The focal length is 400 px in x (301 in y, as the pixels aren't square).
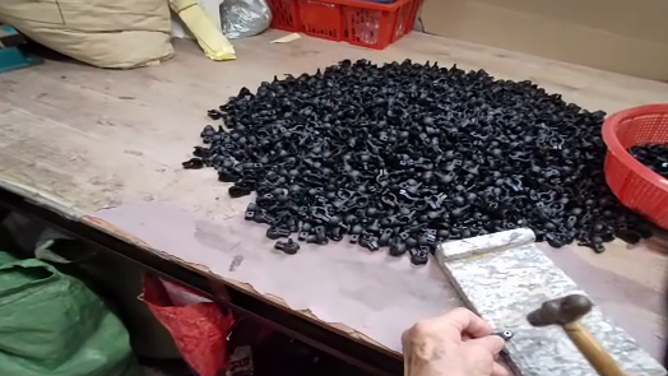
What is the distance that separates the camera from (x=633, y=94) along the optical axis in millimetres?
824

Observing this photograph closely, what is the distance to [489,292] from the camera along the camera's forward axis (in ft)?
1.150

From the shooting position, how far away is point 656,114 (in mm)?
544

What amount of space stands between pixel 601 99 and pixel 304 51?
0.590 metres

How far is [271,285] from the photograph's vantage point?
1.221 ft

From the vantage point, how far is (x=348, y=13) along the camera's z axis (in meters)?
0.911

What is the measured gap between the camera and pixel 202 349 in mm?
501

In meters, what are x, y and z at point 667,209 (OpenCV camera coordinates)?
(0.350, 0.031, 0.404)

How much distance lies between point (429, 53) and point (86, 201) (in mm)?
753

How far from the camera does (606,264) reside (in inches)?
15.98

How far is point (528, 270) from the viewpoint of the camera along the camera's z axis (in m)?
0.377

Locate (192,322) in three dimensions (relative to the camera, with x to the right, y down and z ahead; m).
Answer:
(-0.180, 0.228, 0.490)

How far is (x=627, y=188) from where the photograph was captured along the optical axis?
0.444 metres

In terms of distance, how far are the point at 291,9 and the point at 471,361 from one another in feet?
3.194

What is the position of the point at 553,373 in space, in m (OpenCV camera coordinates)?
(0.172, 0.193, 0.278)

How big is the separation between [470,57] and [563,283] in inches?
28.91
